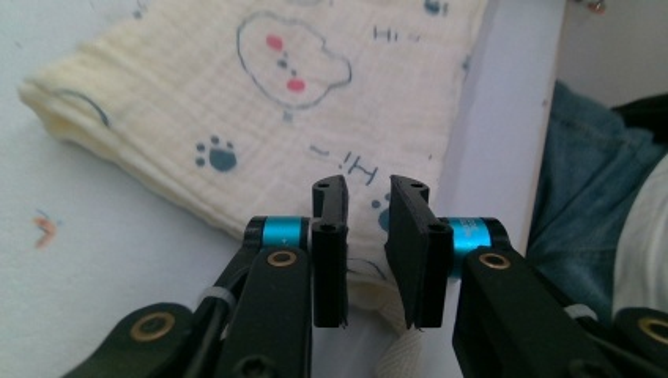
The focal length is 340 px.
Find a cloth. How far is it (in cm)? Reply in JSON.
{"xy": [241, 98], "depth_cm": 14.3}
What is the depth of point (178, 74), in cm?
13.6
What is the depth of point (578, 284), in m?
0.225
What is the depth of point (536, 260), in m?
0.249
